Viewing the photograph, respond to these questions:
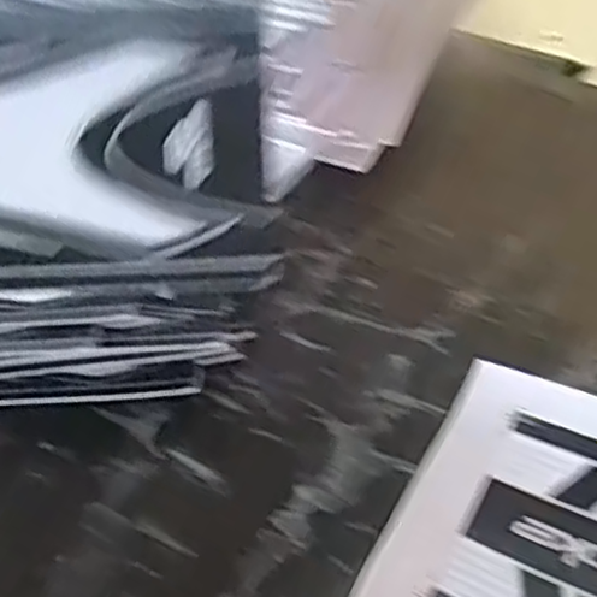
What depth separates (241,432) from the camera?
32.4cm

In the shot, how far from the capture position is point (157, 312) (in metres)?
0.324

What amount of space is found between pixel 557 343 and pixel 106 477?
0.620ft

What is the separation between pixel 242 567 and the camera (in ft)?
0.923

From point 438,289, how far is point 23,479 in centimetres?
19.3

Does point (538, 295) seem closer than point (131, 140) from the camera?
No

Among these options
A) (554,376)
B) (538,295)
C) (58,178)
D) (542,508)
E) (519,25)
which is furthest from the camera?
(519,25)

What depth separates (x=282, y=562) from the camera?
284mm

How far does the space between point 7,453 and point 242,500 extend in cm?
9.3

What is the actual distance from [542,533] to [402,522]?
4.7 centimetres

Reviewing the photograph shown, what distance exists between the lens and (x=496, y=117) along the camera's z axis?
48.0cm

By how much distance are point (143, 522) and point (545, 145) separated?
0.955 ft

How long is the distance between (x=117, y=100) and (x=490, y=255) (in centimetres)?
20.0

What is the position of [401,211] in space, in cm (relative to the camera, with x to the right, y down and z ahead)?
(4.7, -3.9, 42.2)

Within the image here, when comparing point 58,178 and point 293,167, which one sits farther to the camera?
point 293,167

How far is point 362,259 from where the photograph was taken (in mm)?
398

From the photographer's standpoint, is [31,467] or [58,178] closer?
[58,178]

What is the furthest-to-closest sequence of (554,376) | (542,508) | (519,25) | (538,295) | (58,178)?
1. (519,25)
2. (538,295)
3. (554,376)
4. (542,508)
5. (58,178)

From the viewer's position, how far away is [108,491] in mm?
305

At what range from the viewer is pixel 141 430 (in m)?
0.326

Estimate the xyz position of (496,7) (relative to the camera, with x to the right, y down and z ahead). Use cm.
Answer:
(20.5, -30.2, 99.7)

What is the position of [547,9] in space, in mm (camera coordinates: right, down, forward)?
(253, -294, 981)

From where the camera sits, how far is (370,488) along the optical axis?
12.10 inches
